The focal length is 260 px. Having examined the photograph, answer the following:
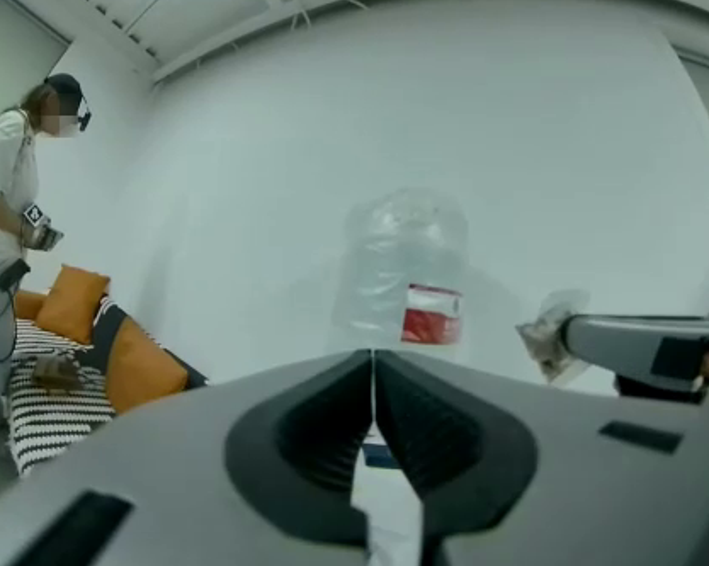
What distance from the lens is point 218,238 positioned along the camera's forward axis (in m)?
1.07

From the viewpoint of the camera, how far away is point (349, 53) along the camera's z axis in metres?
0.94

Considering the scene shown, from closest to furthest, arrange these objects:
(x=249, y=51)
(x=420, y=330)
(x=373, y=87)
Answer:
1. (x=420, y=330)
2. (x=373, y=87)
3. (x=249, y=51)

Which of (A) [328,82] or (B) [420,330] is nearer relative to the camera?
(B) [420,330]

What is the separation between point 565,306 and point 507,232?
23.42 inches

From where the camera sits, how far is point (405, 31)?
836mm

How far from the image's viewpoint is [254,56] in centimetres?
126.7

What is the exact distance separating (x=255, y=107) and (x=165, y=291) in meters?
1.07

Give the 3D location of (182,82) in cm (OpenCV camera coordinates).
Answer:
(-163.3, -171.5, 165.5)

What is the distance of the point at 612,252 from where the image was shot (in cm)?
50.0

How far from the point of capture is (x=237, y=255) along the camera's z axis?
1.00 metres

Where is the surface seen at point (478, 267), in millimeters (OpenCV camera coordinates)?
(334, -33, 648)

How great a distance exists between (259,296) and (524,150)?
102.6cm

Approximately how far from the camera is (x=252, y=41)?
1.34 metres

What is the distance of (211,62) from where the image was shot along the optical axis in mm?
1523

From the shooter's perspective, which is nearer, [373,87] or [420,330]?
[420,330]

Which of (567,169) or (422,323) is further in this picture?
(567,169)

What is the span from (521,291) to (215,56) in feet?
8.83

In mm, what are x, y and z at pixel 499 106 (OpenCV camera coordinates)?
(493, -585, 653)

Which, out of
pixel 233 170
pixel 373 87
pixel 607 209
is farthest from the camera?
pixel 233 170

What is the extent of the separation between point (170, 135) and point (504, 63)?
2142 mm

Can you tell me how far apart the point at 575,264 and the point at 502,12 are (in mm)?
1203

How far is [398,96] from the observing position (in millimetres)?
808
